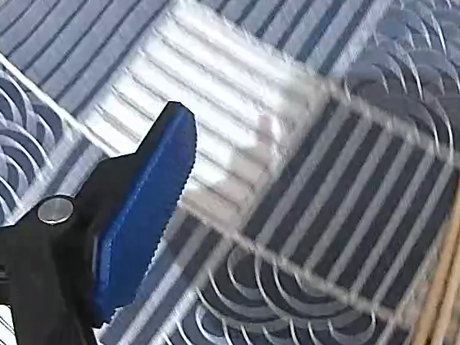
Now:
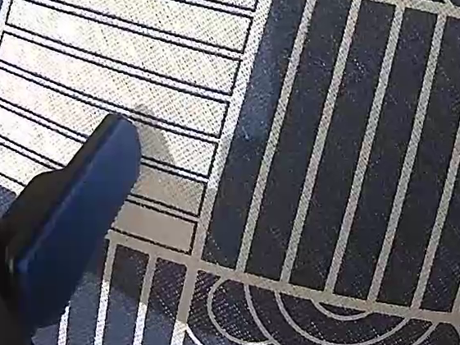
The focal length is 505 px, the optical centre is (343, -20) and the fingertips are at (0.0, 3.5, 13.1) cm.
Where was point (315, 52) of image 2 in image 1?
[338, 139]
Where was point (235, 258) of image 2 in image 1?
[256, 236]
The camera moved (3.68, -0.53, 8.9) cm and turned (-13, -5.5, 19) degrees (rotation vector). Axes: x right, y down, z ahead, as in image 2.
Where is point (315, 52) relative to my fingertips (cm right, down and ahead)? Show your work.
In image 1: (338, 139)
Lens distortion: small
Without the rotation = (338, 139) rotated by (13, 5.5, -19) degrees = (417, 8)
Disparity in x = 417 - 315 = 102 px
Pixels from centre = 417 - 343 = 74 px
Depth = (focal length * move right - pixels from centre * move ahead) / disparity = (505 * 3.68 - 74 * 8.9) / 102 = (1858.4 - 658.6) / 102 = 1199.8 / 102 = 11.8 cm
Right of the camera = (x - centre x) * depth / focal length = (315 - 343) * 11.8 / 505 = -0.7 cm
Down from the camera = (y - centre y) * depth / focal length = (52 - (-20)) * 11.8 / 505 = 1.7 cm
From the fingertips = (right, down, depth) - fingertips = (-0.7, 1.7, 11.8) - (0.0, 3.5, 13.1) = (-0.7, -1.8, -1.3) cm
Is that point where the fingertips would close? no
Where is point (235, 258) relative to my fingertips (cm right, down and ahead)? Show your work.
In image 1: (256, 236)
Lens distortion: noticeable, but triangulation still works here
Without the rotation = (256, 236) rotated by (13, 5.5, -19) degrees = (372, 111)
Disparity in y = 111 - 258 = -147 px
Pixels from centre = 111 - (-20) = 131 px
Depth = (focal length * move down - pixels from centre * move ahead) / disparity = (505 * (-0.53) - 131 * 8.9) / (-147) = (-267.65 - 1165.9) / (-147) = -1433.55 / (-147) = 9.8 cm
Right of the camera ~ -2.4 cm
Down from the camera ~ 6.1 cm
From the fingertips = (right, down, depth) - fingertips = (-2.4, 6.1, 9.8) - (0.0, 3.5, 13.1) = (-2.4, 2.6, -3.3) cm
Is that point where the fingertips would close? maybe
